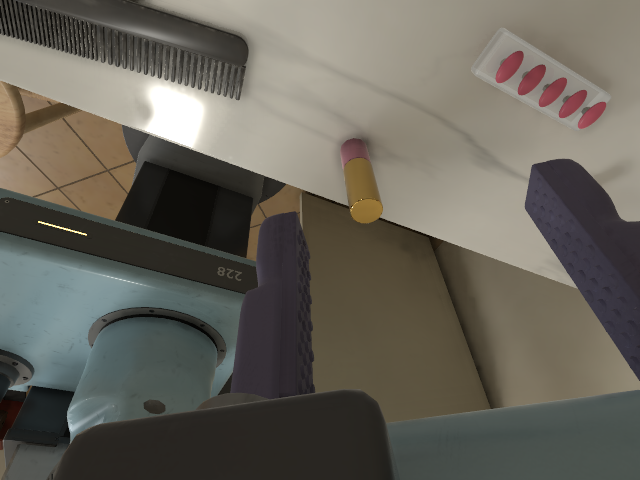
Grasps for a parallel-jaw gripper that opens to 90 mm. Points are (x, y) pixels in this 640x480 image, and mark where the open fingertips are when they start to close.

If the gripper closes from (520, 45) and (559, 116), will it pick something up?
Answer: No

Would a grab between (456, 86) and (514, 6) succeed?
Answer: No

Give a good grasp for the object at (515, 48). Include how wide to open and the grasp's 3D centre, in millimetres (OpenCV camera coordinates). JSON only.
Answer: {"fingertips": [[512, 115], [572, 44]], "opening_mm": 53, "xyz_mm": [149, -106, 268]}

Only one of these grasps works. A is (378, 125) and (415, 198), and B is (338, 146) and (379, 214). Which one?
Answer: B

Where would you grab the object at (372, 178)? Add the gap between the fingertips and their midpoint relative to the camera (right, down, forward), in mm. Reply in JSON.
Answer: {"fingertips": [[329, 189], [392, 174]], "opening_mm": 44, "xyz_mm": [28, -39, 270]}

